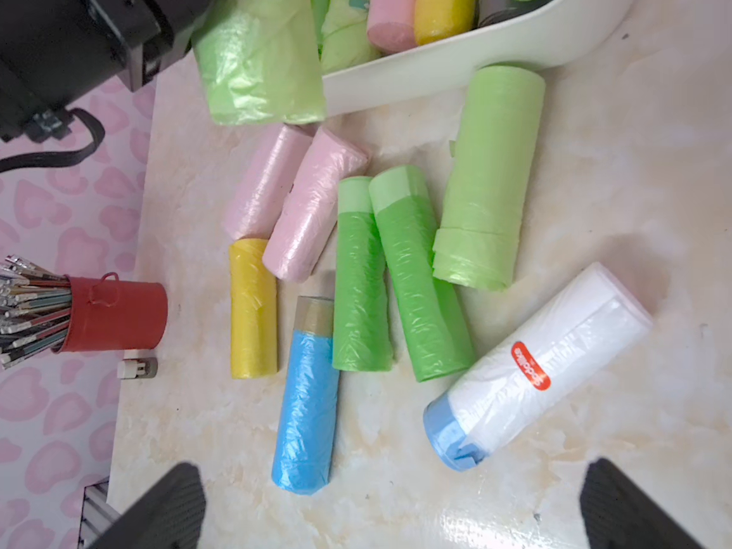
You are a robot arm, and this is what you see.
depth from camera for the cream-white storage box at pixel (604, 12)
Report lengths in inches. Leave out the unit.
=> 9.7
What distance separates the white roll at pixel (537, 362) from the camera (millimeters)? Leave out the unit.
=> 242
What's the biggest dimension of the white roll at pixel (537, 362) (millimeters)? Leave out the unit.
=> 145
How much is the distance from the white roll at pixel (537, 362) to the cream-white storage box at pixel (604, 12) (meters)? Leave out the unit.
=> 0.192
